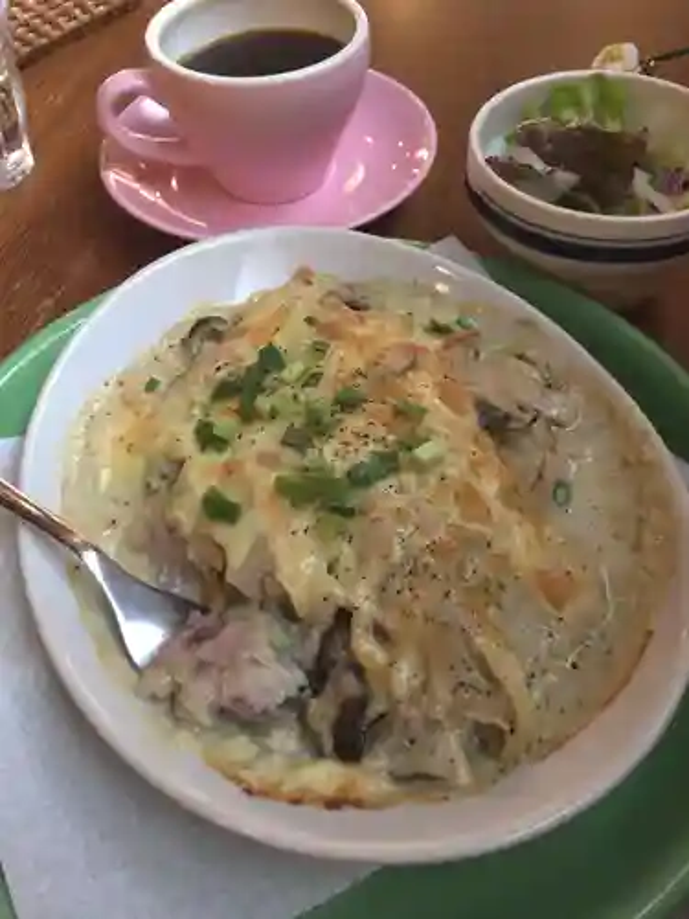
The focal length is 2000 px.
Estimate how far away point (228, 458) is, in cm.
65.5
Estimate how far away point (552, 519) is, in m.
0.664
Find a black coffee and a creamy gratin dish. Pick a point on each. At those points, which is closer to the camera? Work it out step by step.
Black coffee: pixel (261, 54), depth ≈ 80.4 cm
Creamy gratin dish: pixel (379, 533), depth ≈ 62.8 cm
Depths: 62.8 < 80.4
Answer: creamy gratin dish
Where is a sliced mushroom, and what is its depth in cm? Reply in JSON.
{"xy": [342, 715], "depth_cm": 60.6}
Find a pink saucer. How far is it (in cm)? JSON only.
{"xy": [344, 195], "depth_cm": 82.2}
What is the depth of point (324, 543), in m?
0.627
